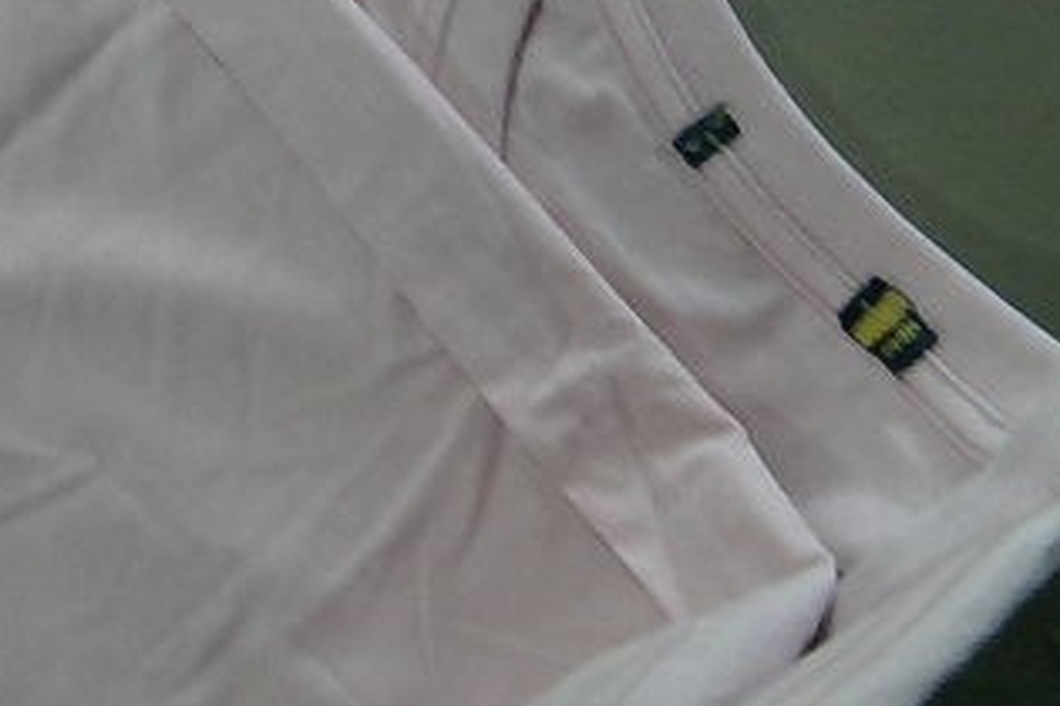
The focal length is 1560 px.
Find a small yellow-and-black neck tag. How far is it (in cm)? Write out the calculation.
Pixel: (883, 317)
Opposite edges: (856, 294), (920, 358)
Size in pixels = sqrt((920 - 856)^2 + (358 - 294)^2) = 91 px
True size ≈ 1.6 cm
Distance from the camera = focal length * true size / size in pixels = 1560 * 1.6 / 91 = 27.4 cm
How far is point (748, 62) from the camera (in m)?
0.30
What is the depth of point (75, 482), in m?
0.34
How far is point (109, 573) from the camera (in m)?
0.34
